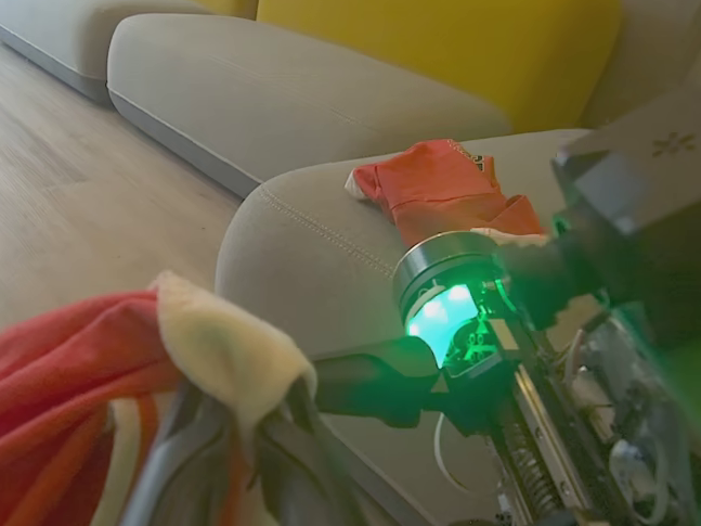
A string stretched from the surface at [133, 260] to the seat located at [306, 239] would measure 1.9 ft.
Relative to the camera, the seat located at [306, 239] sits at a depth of 2.1 ft.
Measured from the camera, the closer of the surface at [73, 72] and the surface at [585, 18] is the surface at [585, 18].
